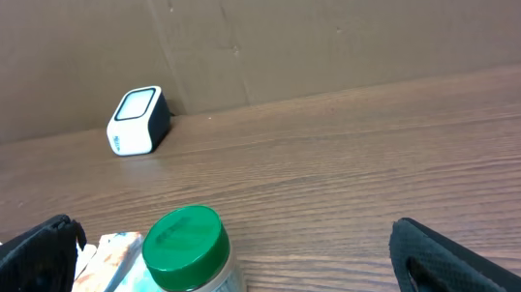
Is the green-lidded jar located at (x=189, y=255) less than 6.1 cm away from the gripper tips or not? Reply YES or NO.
NO

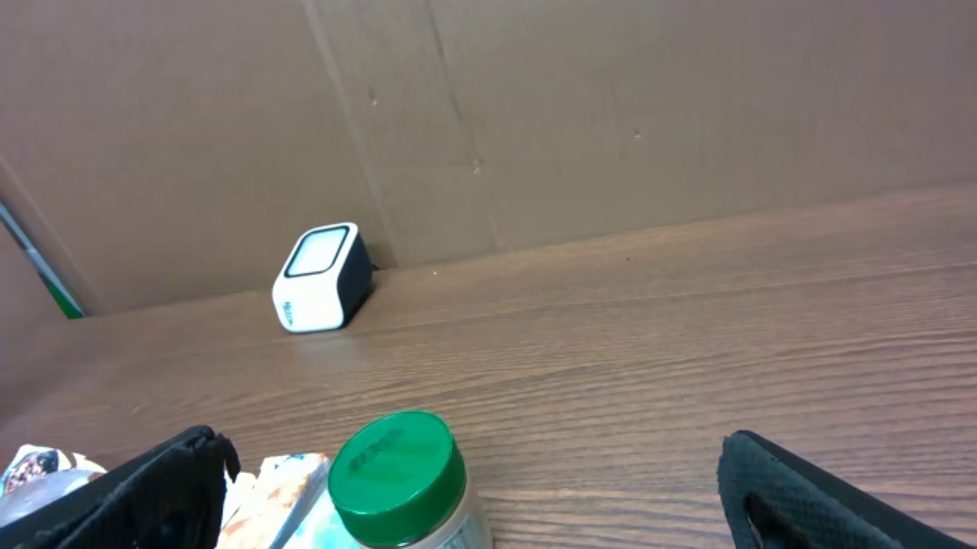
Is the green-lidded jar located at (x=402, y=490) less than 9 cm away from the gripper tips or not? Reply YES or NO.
NO

